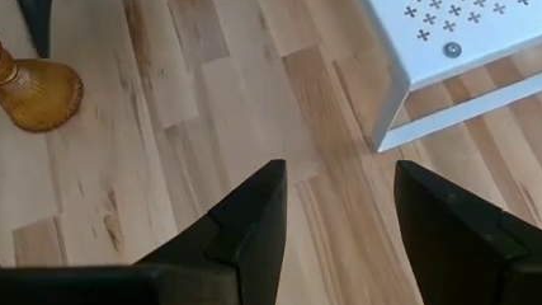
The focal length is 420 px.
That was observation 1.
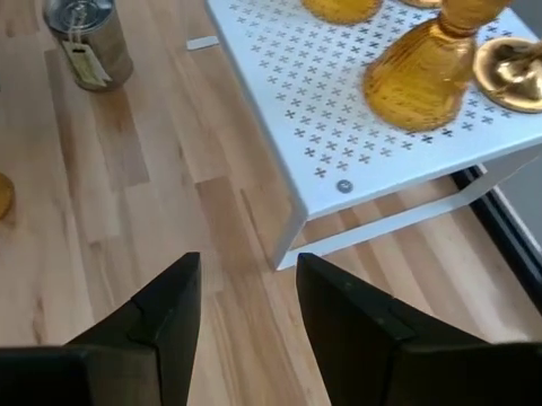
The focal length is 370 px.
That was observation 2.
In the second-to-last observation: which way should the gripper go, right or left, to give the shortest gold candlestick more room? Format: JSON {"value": "right"}
